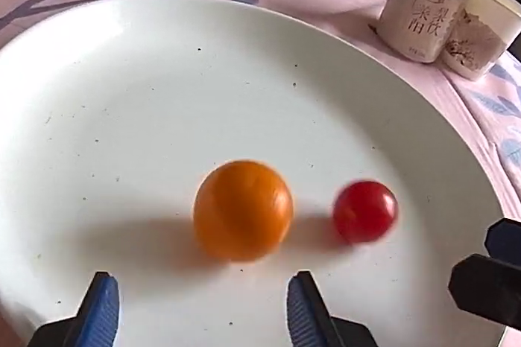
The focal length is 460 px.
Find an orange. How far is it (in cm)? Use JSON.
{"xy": [242, 201], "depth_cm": 15.3}
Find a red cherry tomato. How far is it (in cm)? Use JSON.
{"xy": [362, 214], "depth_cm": 18.5}
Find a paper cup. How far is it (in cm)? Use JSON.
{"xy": [490, 23], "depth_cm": 33.0}
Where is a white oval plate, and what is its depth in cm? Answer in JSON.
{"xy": [89, 134], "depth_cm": 20.7}
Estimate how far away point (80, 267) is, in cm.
15.9
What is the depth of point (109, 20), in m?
0.24
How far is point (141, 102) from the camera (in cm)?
23.4
